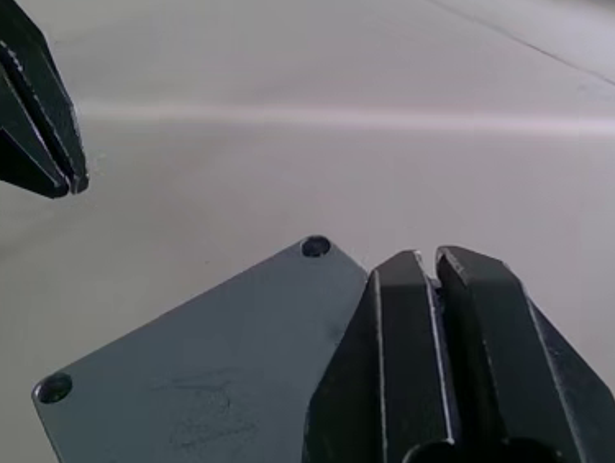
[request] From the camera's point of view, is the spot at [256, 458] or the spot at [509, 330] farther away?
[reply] The spot at [256, 458].
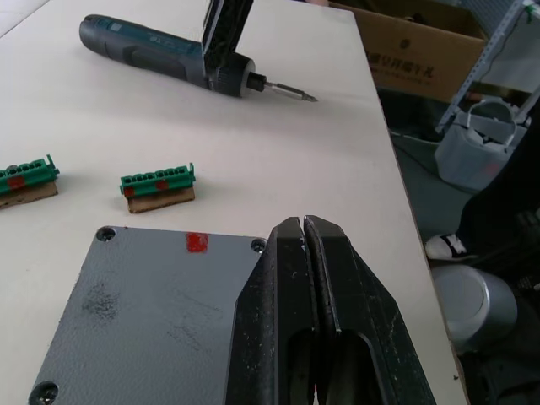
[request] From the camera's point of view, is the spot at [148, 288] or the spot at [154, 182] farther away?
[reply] The spot at [154, 182].
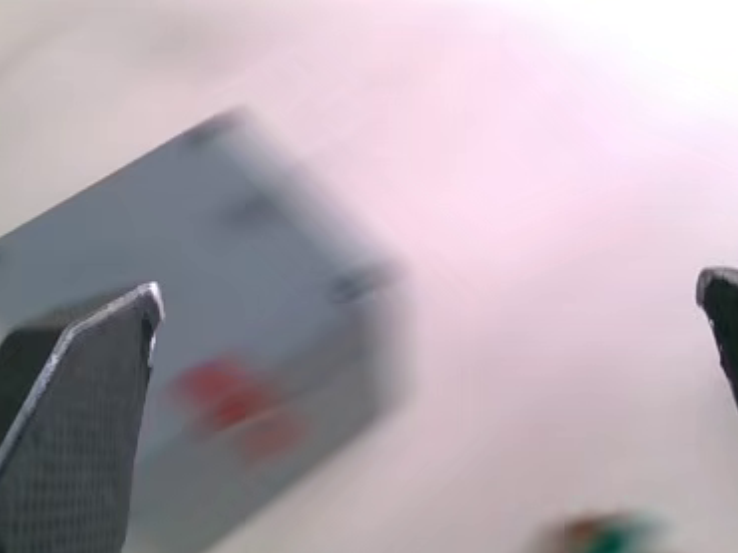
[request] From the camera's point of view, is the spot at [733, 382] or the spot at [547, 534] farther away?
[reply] The spot at [547, 534].
